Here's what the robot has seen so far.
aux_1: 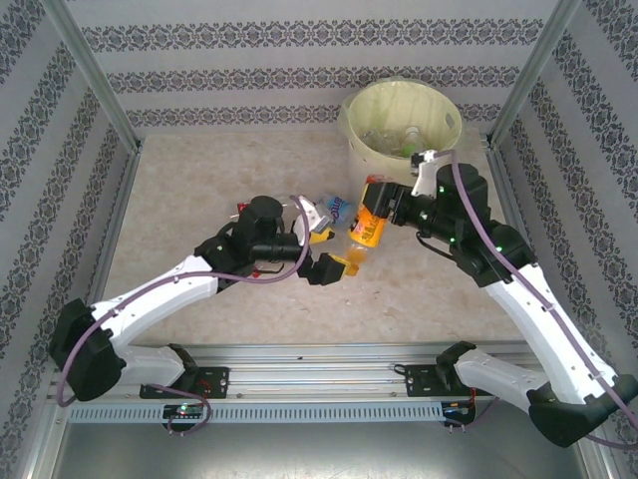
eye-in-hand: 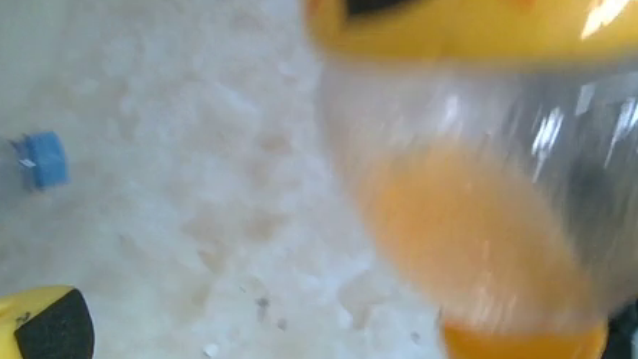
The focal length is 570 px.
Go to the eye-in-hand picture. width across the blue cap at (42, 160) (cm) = 2
